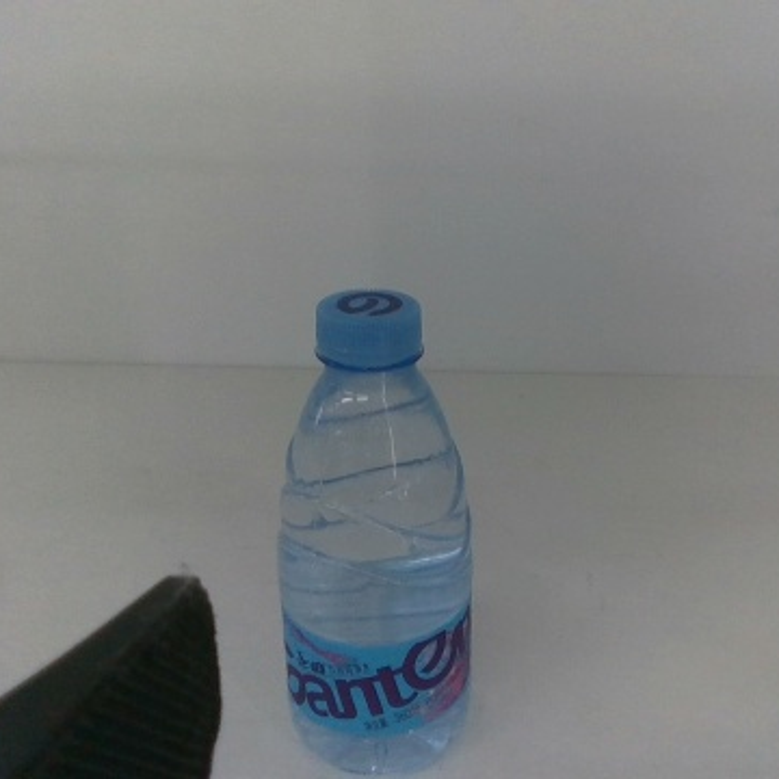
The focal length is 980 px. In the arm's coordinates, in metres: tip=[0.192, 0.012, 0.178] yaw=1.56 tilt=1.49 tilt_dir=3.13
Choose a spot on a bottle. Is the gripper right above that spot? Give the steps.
Bottle: pixel (375, 565)
Spot straight below the gripper: below the picture
Error right in the picture ≈ -0.031 m
Error up in the picture ≈ 0.168 m
Picture right, in the arm's axes = (cos(yaw), sin(yaw)) = (cos(1.56), sin(1.56)) = (0.011, 1.000)
Picture up, in the arm's axes = (-sin(yaw), cos(yaw)) = (-1.000, 0.011)
Move = error right · picture right + error up · picture up = -0.031 · (0.011, 1.000) + 0.168 · (-1.000, 0.011) = (-0.168, -0.029) m
Target = tip + move = (0.192, 0.012) + (-0.168, -0.029) = (0.024, -0.017) m
Distance to move = √((-0.168)² + (-0.029)²) = 0.170 m
Lined up (within 0.02 m)? 0.170 ≥ 0.02, so no
